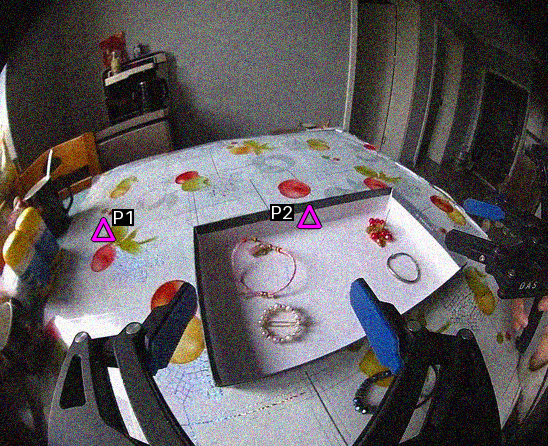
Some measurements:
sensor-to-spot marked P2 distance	27.1 cm
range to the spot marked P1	28.1 cm
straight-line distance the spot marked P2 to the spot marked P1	34.8 cm
